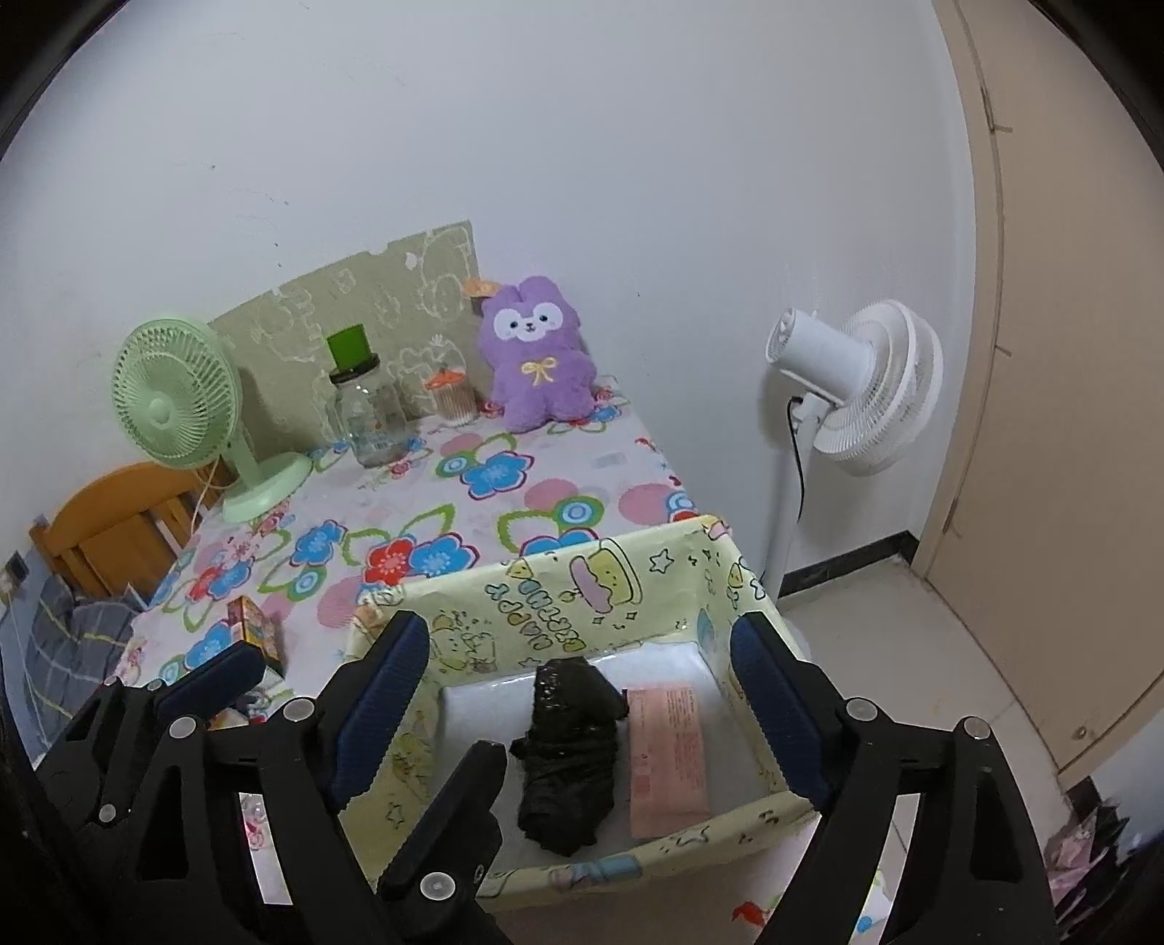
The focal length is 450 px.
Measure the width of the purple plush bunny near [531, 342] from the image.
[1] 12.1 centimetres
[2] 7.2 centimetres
[1] 12.1 centimetres
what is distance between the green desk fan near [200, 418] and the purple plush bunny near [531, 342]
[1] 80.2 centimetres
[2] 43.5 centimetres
[2] 43.5 centimetres
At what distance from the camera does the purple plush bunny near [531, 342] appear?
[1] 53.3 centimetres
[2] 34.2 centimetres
[1] 53.3 centimetres
